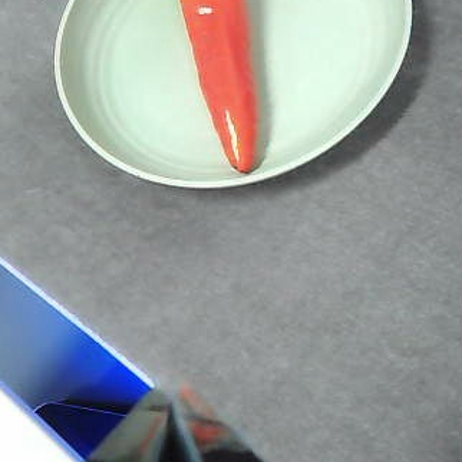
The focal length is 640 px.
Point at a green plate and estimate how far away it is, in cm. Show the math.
Location: (320, 63)
Edge pixels: (55, 69), (405, 53)
Size in the image = sqrt((405 - 55)^2 + (69 - 53)^2) = 350 px
Actual size: about 19.3 cm
Distance from the camera = focal length * actual size / size in the image = 640 * 19.3 / 350 = 35.3 cm
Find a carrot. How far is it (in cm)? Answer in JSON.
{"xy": [221, 49], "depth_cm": 34.8}
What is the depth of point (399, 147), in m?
0.34
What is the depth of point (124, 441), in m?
0.10
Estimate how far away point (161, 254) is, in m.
0.35
